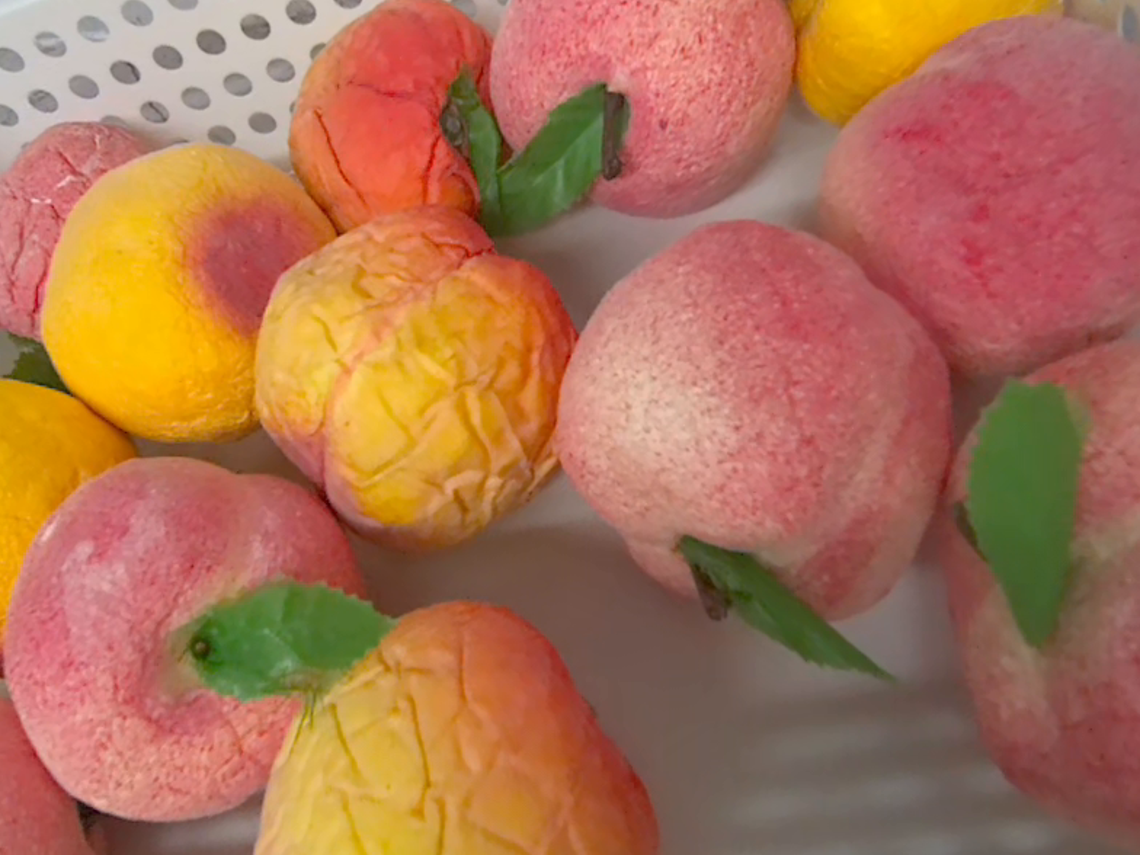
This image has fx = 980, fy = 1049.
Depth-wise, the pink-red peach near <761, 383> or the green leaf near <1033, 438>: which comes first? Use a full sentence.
For the pink-red peach near <761, 383> versus the green leaf near <1033, 438>, closer to the camera is the green leaf.
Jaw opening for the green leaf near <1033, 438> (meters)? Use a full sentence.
Edge to edge, the green leaf near <1033, 438> spans 0.015 m.
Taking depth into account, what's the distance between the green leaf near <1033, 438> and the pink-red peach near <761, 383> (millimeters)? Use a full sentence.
From the green leaf near <1033, 438> to the pink-red peach near <761, 383> it is 44 mm.
